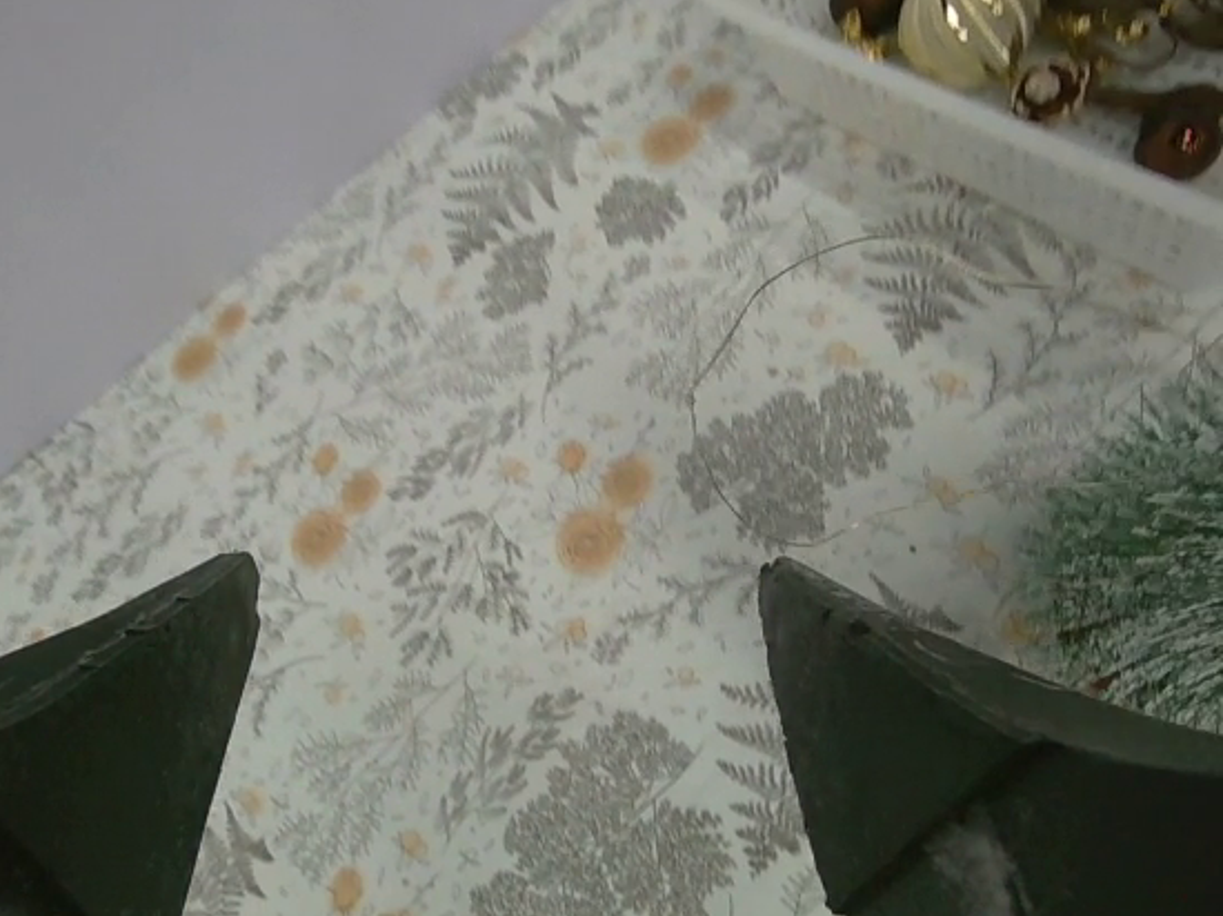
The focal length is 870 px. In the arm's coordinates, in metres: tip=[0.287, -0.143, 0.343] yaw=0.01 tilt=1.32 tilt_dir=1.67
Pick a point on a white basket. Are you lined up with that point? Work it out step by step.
White basket: at (1072, 176)
Spot straight below the gripper: (728, 764)
Error right in the picture ≈ 0.195 m
Error up in the picture ≈ 0.252 m
Picture right, in the arm's axes = (cos(yaw), sin(yaw)) = (cos(0.01), sin(0.01)) = (1.000, 0.010)
Picture up, in the arm's axes = (-sin(yaw), cos(yaw)) = (-0.010, 1.000)
Move = error right × picture right + error up × picture up = 0.195 × (1.000, 0.010) + 0.252 × (-0.010, 1.000) = (0.192, 0.254) m
Goal = tip + move = (0.287, -0.143) + (0.192, 0.254) = (0.479, 0.111) m
Distance to move = √(0.192² + 0.254²) = 0.318 m
Lined up (within 0.02 m)? 0.318 ≥ 0.02, so no
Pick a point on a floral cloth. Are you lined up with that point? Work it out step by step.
Floral cloth: at (459, 416)
Spot straight below the gripper: (728, 764)
Error right in the picture ≈ -0.152 m
Error up in the picture ≈ 0.218 m
Picture right, in the arm's axes = (cos(yaw), sin(yaw)) = (cos(0.01), sin(0.01)) = (1.000, 0.010)
Picture up, in the arm's axes = (-sin(yaw), cos(yaw)) = (-0.010, 1.000)
Move = error right × picture right + error up × picture up = -0.152 × (1.000, 0.010) + 0.218 × (-0.010, 1.000) = (-0.154, 0.216) m
Goal = tip + move = (0.287, -0.143) + (-0.154, 0.216) = (0.133, 0.073) m
Distance to move = √((-0.154)² + 0.216²) = 0.265 m
Lined up (within 0.02 m)? 0.265 ≥ 0.02, so no
